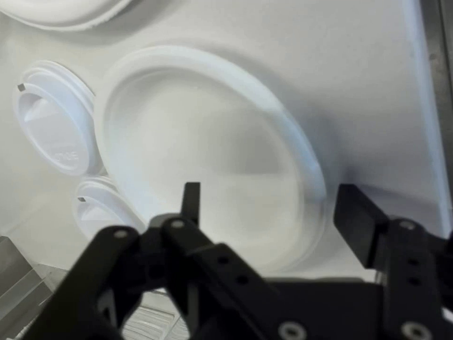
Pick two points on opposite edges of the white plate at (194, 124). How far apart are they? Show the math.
Real size: about 14.2 cm
Edge pixels: (95, 100), (324, 201)
Apparent size = sqrt((324 - 95)^2 + (201 - 100)^2) = 250 px
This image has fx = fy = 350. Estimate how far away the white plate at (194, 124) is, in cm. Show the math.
Distance from the camera = focal length * real size / apparent size = 350 * 14.2 / 250 = 19.9 cm
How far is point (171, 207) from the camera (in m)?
0.237
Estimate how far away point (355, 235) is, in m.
0.144
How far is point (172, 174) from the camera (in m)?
0.221
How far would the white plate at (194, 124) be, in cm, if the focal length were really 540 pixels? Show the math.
Distance from the camera = focal length * real size / apparent size = 540 * 14.2 / 250 = 30.7 cm
